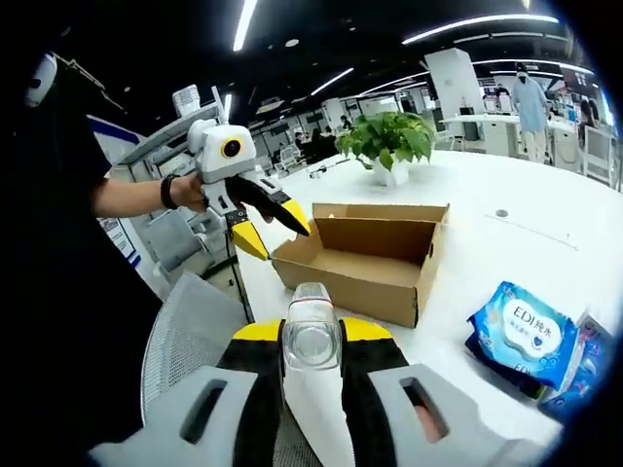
Question: Estimate the camera's range to the spot at (223, 298). Round it.
Answer: 15 inches

Question: How far away does the box @ (365, 258) sit from the point where this was shot? Round it.
Answer: 17 inches

Question: Which one's further back, the potted plant @ (389, 136) or the spot at (169, 133)?
Answer: the spot at (169, 133)

Question: Distance of the spot at (445, 290) from the lens? Round it.
Answer: 11 inches

Question: need distance the spot at (176, 125) to the potted plant @ (389, 136)
Round it.
Answer: 90 inches

Question: Find the distance between the spot at (176, 125) and the camera. Round it.
Answer: 68 inches

Question: How far does the camera sit from the spot at (381, 132)? Round it.
Answer: 23 inches

